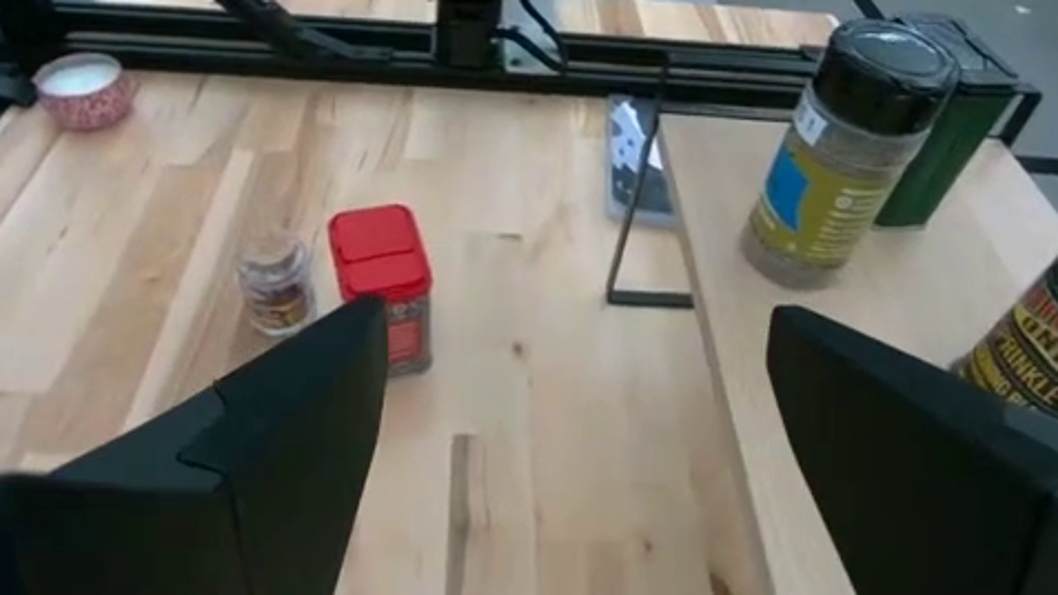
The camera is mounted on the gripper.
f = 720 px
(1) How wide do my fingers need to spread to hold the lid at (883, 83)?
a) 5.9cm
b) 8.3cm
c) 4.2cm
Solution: c)
